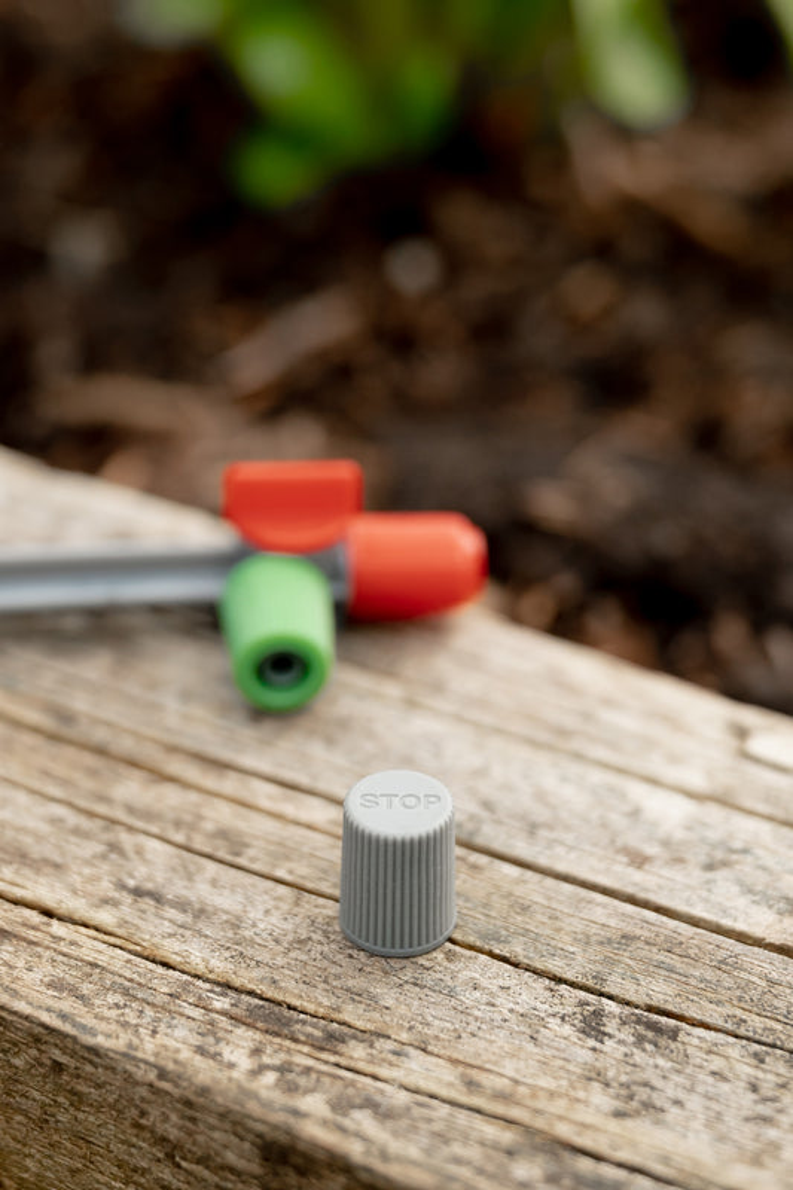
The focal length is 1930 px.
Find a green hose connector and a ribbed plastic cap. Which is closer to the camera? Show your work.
Green hose connector: pixel (278, 629), depth ~ 28.6 cm
Ribbed plastic cap: pixel (397, 863), depth ~ 24.7 cm
Depths: 24.7 < 28.6
Closer to the camera: ribbed plastic cap
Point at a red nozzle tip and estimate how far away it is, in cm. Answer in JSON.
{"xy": [412, 564], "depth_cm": 31.0}
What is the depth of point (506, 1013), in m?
0.245
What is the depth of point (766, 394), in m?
0.458
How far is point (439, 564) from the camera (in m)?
0.309
